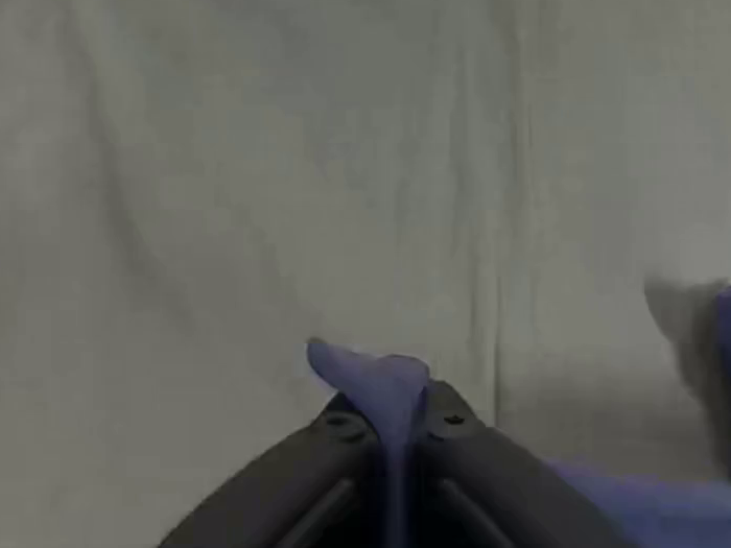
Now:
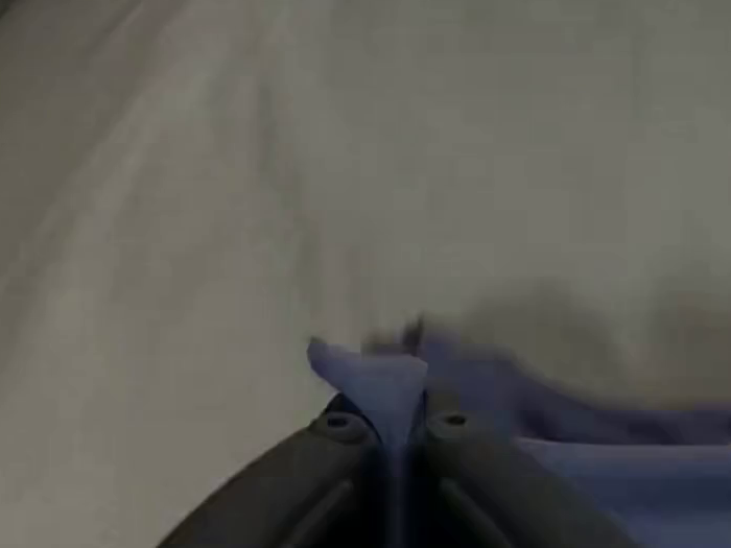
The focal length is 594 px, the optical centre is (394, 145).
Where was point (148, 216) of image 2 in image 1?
out of view
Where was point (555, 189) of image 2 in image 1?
[261, 44]
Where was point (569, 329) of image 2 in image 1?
[267, 122]
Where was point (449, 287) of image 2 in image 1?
[188, 109]
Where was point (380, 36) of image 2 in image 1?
out of view
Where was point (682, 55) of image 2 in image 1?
out of view
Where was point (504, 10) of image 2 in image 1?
out of view
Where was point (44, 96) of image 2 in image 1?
out of view
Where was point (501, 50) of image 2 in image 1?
out of view
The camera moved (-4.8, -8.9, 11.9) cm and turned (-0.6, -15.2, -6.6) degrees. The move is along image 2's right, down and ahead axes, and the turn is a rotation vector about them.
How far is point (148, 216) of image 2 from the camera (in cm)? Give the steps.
Same point in image 1: out of view, so can't triangulate
Depth by eye ≈ 27.2 cm
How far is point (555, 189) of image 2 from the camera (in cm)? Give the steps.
Same point in image 1: (261, 44)
Lens distortion: small
Without the rotation = (261, 44) rotated by (0.6, 15.2, 6.6) degrees = (433, 34)
Parallax in y = 34 - 189 = -155 px
Pixels from centre = 34 - 145 = -111 px
Depth = (focal length * move down - pixels from centre * move ahead) / parallax = (594 * (-8.9) - (-111) * 11.9) / (-155) = (-5286.6 - (-1320.9)) / (-155) = -3965.7 / (-155) = 25.6 cm
